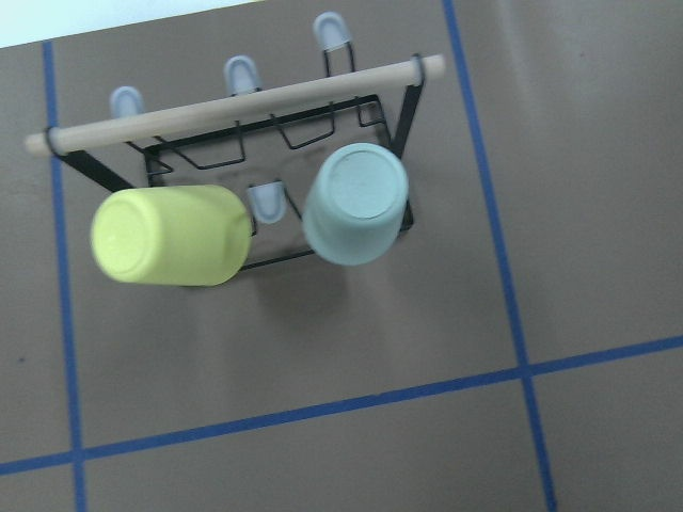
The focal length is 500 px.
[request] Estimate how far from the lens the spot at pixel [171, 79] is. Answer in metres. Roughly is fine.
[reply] 0.48
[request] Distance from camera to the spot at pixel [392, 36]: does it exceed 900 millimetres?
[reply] No.
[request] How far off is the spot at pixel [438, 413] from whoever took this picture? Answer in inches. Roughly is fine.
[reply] 17
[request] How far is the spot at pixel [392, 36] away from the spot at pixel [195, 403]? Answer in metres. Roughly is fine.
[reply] 0.40
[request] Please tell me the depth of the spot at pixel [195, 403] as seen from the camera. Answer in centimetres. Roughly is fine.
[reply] 44
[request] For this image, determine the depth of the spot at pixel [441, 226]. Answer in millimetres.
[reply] 465
